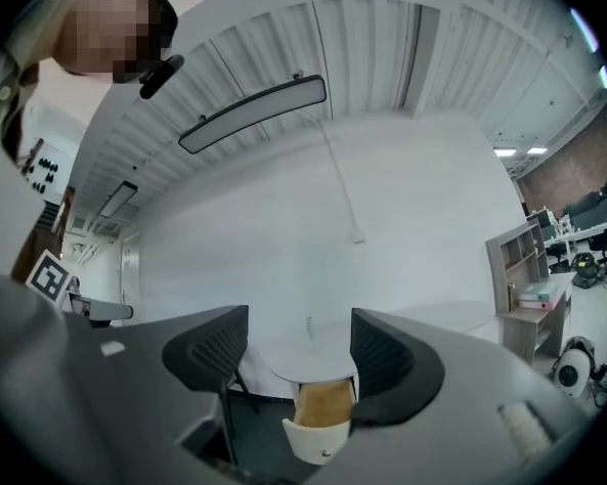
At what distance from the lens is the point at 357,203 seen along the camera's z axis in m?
1.120

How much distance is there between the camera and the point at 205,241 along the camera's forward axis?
1.375 meters

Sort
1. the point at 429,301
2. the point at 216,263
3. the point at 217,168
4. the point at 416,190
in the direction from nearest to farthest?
1. the point at 429,301
2. the point at 416,190
3. the point at 216,263
4. the point at 217,168

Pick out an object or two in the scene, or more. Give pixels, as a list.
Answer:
- drawer (320, 419)

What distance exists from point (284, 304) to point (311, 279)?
0.924ft

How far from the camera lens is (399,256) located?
0.993 meters

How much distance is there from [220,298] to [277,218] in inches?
34.52

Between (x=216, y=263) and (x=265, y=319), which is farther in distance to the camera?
(x=216, y=263)

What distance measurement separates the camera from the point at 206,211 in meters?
1.446

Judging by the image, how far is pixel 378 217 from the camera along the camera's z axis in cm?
107.0

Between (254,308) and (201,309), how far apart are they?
615mm

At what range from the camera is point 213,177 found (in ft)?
4.990

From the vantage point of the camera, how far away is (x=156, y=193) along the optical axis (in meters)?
1.761

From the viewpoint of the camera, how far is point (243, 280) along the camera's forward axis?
3.990ft

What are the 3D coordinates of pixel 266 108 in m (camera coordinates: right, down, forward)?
(-0.240, -0.886, 0.798)

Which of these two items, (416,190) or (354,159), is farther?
(354,159)

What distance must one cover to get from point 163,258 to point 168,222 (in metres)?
0.468

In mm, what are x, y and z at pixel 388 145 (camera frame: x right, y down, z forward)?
(773, -855, 1138)
